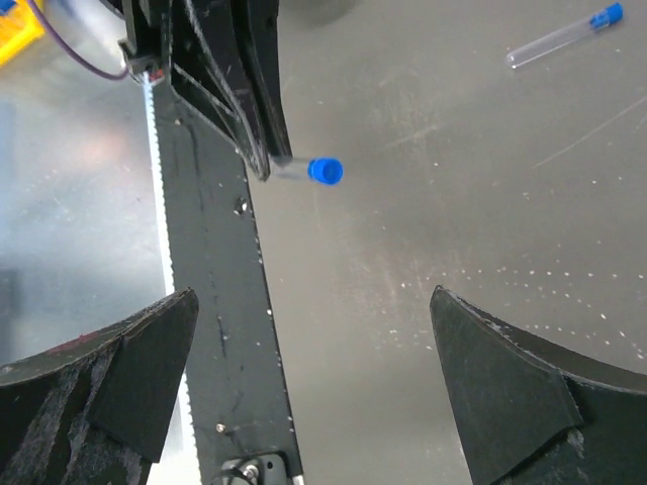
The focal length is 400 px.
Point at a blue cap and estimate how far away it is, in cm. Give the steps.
Position in the image: (327, 171)
Edges: (308, 171), (343, 171)
Span in the image = 343 - 308 = 35 px
Physical span: about 1.7 cm
Depth = focal length * physical span / span in the image = 400 * 1.7 / 35 = 19.4 cm
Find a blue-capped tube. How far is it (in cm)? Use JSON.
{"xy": [582, 29], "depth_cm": 32.1}
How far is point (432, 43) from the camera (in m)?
0.373
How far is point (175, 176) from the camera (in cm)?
47.6
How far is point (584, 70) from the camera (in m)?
0.316
